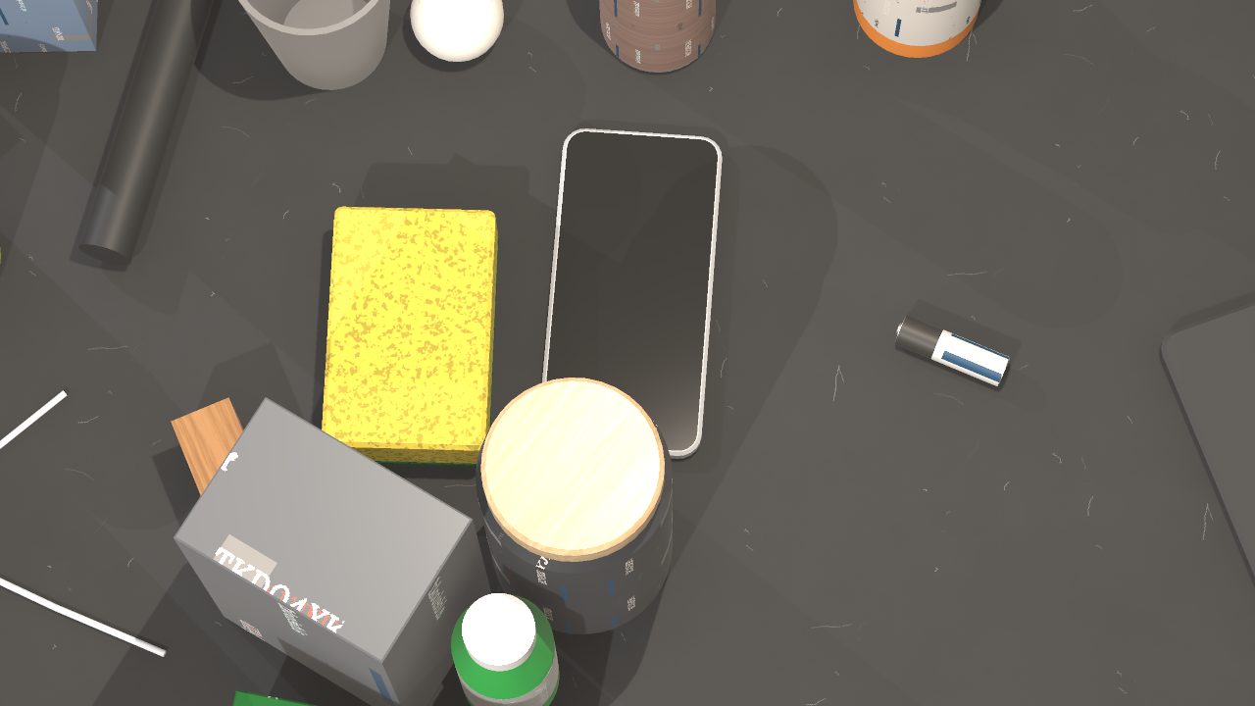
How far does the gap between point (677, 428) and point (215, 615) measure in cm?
22.0

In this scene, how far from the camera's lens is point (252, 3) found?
57.95 inches

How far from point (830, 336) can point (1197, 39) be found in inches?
8.78

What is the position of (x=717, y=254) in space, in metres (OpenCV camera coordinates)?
(0.041, -0.045, 1.506)

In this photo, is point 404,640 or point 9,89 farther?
point 9,89

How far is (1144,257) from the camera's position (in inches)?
59.17

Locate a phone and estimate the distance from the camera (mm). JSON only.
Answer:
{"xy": [636, 272], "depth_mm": 1495}

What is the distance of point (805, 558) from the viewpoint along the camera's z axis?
4.811 ft

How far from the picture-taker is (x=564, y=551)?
4.313 feet

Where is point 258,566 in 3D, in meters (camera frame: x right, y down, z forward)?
(-0.146, 0.084, 1.308)

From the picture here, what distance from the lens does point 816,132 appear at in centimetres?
152.2

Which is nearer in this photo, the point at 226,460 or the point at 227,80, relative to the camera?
the point at 226,460

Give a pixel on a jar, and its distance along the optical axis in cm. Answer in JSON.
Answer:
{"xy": [577, 503], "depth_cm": 131.9}

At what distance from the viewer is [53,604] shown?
1.462 meters

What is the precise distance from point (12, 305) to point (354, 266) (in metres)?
0.162

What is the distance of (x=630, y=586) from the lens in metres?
1.390

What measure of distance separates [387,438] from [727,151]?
0.691ft

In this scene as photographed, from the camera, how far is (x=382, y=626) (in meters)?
1.301
